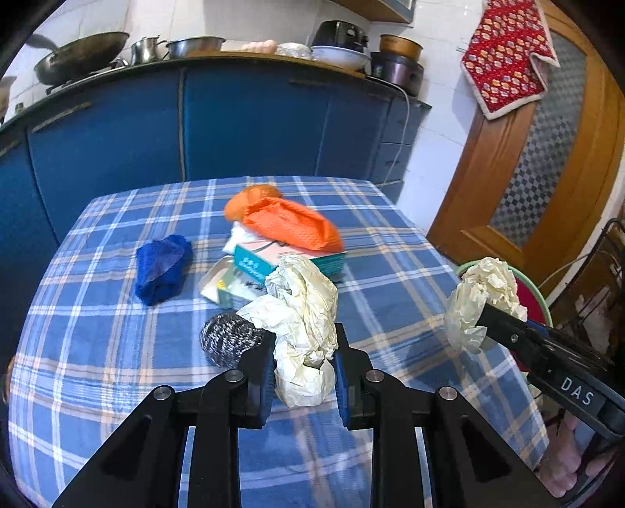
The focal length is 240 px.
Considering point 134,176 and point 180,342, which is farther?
point 134,176

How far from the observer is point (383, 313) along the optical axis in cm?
22.4

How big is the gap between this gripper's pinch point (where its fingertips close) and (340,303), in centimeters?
10.3

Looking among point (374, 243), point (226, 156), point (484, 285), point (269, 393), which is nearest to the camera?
point (269, 393)

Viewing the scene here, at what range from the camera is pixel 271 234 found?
0.654 feet

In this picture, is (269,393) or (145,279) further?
(145,279)

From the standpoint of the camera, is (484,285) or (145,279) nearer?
(484,285)

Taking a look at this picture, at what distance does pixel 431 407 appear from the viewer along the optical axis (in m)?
0.063

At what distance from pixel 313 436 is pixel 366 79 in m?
0.969

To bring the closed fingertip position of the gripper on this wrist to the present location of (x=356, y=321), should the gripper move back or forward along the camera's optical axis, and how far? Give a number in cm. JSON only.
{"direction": "forward", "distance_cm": 8.4}

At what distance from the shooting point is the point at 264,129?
1.928 ft

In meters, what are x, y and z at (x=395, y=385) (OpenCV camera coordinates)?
(0.030, 0.040, 0.071)

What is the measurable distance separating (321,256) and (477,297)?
120 mm

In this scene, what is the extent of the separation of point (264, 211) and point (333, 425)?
18.2 centimetres

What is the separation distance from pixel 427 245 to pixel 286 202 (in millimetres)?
232

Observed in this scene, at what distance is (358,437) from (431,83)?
1.525 meters

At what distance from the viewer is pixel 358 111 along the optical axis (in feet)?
2.498

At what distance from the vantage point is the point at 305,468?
4.65 inches

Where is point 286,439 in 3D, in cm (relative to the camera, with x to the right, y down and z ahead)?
(-1.4, 11.7, 13.2)

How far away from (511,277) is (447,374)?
0.109 m

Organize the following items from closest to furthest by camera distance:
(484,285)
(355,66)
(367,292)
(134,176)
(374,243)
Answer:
(484,285) → (367,292) → (374,243) → (134,176) → (355,66)

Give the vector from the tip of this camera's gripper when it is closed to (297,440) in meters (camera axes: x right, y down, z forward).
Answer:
(-0.006, 0.083, 0.002)

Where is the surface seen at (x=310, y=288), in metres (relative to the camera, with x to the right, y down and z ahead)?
(0.002, 0.009, 0.104)

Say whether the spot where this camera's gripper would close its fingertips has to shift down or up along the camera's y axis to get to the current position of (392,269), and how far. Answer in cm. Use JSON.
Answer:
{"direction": "up", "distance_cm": 3.1}

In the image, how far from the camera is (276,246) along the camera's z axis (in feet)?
0.632

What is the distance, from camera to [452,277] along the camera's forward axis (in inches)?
11.01

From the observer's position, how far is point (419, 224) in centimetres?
140.9
